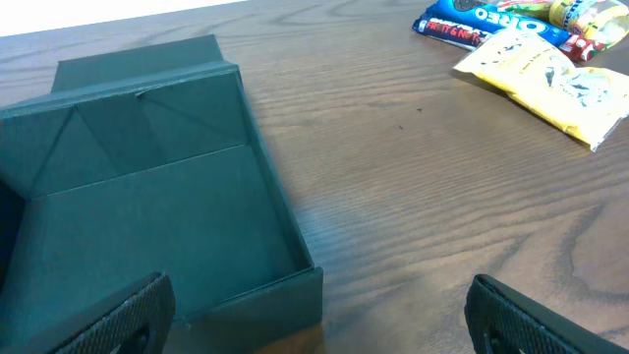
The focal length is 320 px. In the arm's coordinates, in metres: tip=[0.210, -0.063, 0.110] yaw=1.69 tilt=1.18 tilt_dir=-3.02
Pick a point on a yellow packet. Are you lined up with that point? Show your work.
Yellow packet: pixel (577, 97)
Where the gripper would land, going straight down: below the image
Gap right in the image ≈ 0.253 m
Gap up in the image ≈ 0.226 m
Image right, in the arm's axes = (cos(yaw), sin(yaw)) = (cos(1.69), sin(1.69)) = (-0.119, 0.993)
Image up, in the arm's axes = (-sin(yaw), cos(yaw)) = (-0.993, -0.119)
Move = gap right × image right + gap up × image up = 0.253 × (-0.119, 0.993) + 0.226 × (-0.993, -0.119) = (-0.255, 0.224) m
New position = tip + move = (0.210, -0.063) + (-0.255, 0.224) = (-0.045, 0.161) m
Distance to move = √((-0.255)² + 0.224²) = 0.339 m
Lined up (within 0.02 m)? 0.339 ≥ 0.02, so no
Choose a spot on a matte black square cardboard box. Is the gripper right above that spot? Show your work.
Matte black square cardboard box: pixel (142, 192)
Where the gripper would land, going straight down: below the image
Gap right in the image ≈ -0.147 m
Gap up in the image ≈ 0.129 m
Image right, in the arm's axes = (cos(yaw), sin(yaw)) = (cos(1.69), sin(1.69)) = (-0.119, 0.993)
Image up, in the arm's axes = (-sin(yaw), cos(yaw)) = (-0.993, -0.119)
Move = gap right × image right + gap up × image up = -0.147 × (-0.119, 0.993) + 0.129 × (-0.993, -0.119) = (-0.111, -0.161) m
New position = tip + move = (0.210, -0.063) + (-0.111, -0.161) = (0.099, -0.224) m
Distance to move = √((-0.111)² + (-0.161)²) = 0.196 m
Lined up (within 0.02 m)? 0.196 ≥ 0.02, so no
